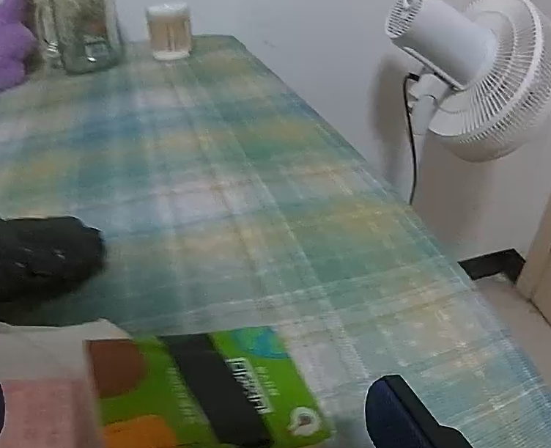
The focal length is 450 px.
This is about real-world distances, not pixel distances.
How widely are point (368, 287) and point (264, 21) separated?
22.76 inches

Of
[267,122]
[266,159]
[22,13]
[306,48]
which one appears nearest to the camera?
[266,159]

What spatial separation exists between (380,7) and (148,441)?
0.783 meters

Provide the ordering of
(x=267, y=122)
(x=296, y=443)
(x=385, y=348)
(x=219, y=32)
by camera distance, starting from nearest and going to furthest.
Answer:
(x=296, y=443) < (x=385, y=348) < (x=267, y=122) < (x=219, y=32)

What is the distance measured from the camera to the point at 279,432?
5.07 inches

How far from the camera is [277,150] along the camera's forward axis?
1.102 feet

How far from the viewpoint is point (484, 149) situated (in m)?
0.611

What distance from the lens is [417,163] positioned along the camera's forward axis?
733mm

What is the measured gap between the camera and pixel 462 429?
0.517ft

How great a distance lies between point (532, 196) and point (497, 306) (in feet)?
1.080

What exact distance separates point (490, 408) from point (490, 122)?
20.11 inches

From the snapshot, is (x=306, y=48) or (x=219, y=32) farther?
(x=306, y=48)

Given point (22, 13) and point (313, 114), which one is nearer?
point (313, 114)

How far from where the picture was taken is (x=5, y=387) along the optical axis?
0.433 ft

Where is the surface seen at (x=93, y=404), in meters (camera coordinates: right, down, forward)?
(-0.052, 0.053, 0.117)

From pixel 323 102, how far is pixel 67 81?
1.482 ft

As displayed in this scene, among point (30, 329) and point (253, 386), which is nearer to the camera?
point (253, 386)

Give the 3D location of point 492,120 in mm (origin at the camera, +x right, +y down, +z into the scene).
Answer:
(310, -145, 573)

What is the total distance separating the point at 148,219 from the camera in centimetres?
26.1

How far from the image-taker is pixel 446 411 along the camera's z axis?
16.5 cm

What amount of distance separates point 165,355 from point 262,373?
0.033 metres

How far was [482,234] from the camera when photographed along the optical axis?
117.0cm

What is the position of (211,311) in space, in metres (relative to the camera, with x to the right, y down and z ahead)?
(-0.029, 0.040, 0.206)
